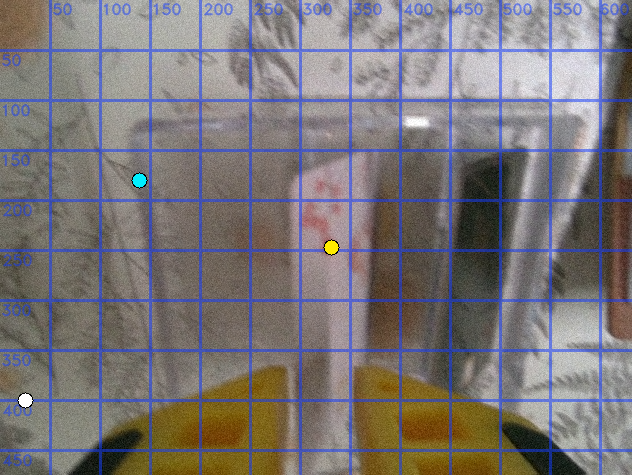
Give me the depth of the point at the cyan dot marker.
144 millimetres.
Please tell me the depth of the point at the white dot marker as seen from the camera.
179 millimetres.
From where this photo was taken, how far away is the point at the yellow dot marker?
98 millimetres.
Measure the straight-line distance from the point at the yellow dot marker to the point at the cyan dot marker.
85 millimetres.
